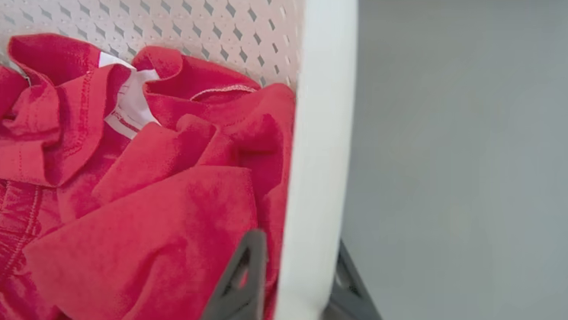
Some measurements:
1. depth from camera for the spot at pixel x=48, y=201
I need it in centimeters. Digits only.
20.6
2. Which is the closer of the two, the spot at pixel x=164, y=50 or the spot at pixel x=175, y=314?
spot at pixel x=175, y=314
3. Would the spot at pixel x=142, y=61 be more than 30 centimeters from the camera in this shot?
nope
4. Which is farther from the spot the photo was taken from, the spot at pixel x=129, y=45 or the spot at pixel x=70, y=214?
spot at pixel x=129, y=45
5. Estimate the camera's range to the spot at pixel x=66, y=111. I need it in centimeters. Digits only.
21.9
